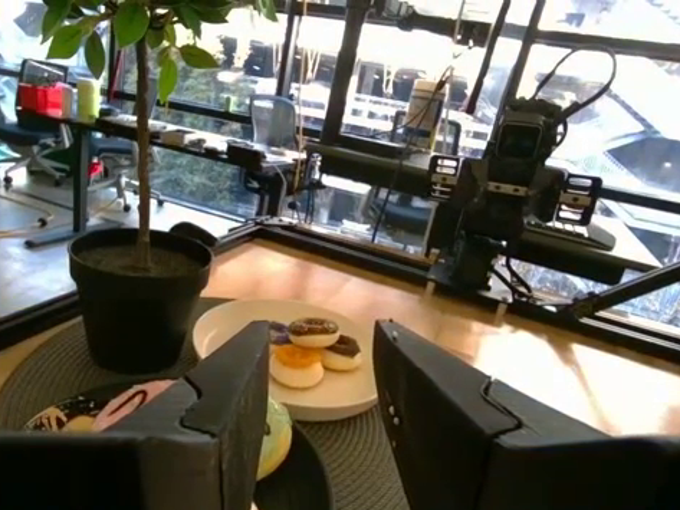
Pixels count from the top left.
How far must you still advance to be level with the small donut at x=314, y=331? ~11.5 inches.
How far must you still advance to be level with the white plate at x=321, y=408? ~8.1 inches.
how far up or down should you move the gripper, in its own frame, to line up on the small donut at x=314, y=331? 6.0 inches down.
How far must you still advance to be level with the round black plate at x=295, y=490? ~5.0 inches.
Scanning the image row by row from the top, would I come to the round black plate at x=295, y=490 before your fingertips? Nope.
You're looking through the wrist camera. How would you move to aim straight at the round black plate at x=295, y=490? 0.1 inches left, 6.9 inches down.
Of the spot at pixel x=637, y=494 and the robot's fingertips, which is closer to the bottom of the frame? The spot at pixel x=637, y=494.
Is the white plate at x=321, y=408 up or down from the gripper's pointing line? Down.
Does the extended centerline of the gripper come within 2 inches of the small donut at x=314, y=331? Nope.
